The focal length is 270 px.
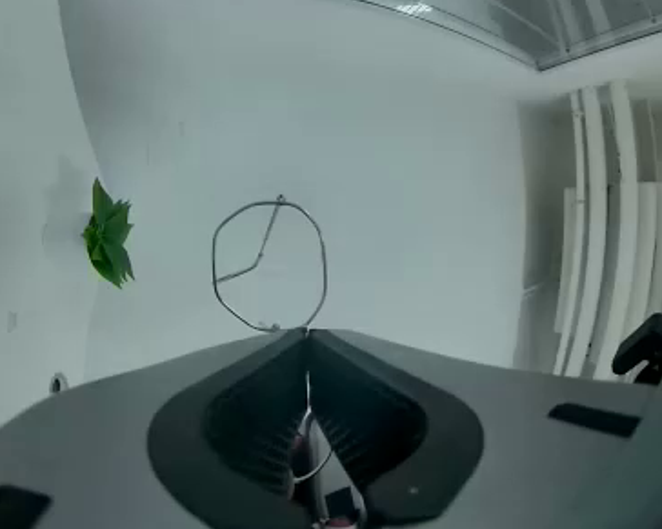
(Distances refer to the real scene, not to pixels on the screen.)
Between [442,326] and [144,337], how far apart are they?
783 mm

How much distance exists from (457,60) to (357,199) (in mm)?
568

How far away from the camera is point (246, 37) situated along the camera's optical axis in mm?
452

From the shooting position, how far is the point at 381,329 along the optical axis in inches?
28.98

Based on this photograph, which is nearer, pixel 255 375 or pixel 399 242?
pixel 255 375

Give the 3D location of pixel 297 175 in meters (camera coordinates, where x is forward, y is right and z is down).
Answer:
(0.577, -0.074, -0.194)

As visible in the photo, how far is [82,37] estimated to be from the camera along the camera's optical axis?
0.318 meters

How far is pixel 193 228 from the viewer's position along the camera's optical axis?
52.2 centimetres

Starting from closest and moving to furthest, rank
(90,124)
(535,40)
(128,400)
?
(128,400) < (90,124) < (535,40)

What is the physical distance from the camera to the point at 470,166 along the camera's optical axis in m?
0.762

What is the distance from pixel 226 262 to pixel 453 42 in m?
0.907

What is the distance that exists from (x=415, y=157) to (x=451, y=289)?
0.411m

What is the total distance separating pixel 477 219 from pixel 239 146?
2.398 ft

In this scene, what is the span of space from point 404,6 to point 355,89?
0.278 m

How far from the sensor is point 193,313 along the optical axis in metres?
0.555

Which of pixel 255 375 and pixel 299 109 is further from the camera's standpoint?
pixel 299 109

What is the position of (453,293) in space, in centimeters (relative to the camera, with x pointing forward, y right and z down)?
(81.9, 37.0, 9.8)

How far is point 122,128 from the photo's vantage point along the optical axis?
41.8cm

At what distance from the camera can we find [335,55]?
53.4 cm

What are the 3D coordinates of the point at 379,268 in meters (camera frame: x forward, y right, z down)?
(0.699, 0.121, 0.011)

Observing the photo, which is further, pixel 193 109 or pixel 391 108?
pixel 391 108

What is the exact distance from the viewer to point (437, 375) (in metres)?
0.075

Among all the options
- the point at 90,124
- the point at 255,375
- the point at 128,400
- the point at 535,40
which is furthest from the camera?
the point at 535,40
